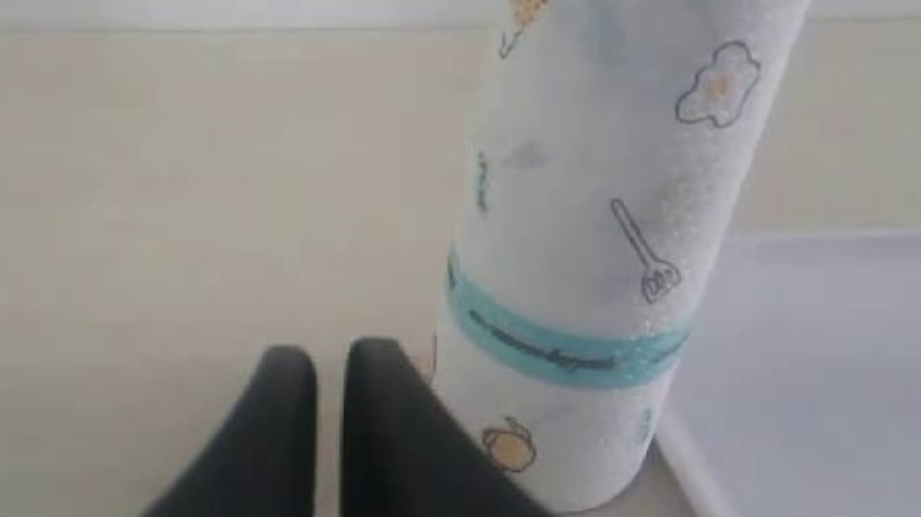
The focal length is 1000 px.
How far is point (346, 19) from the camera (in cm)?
68.6
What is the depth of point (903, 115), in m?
0.610
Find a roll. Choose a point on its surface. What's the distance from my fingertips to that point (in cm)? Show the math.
Where the fingertips would meet: at (343, 460), depth ~ 12.0 cm
Roll: at (629, 139), depth ~ 26.2 cm
Ahead = object depth - fingertip depth = 26.2 - 12.0 = 14.2 cm
Right of the fingertips ~ 7.7 cm
Down from the fingertips ~ -4.6 cm
Distance = sqrt(ahead**2 + right**2 + down**2) = sqrt(14.2**2 + 7.7**2 + (-4.6)**2) = 16.8 cm
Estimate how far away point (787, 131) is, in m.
0.586
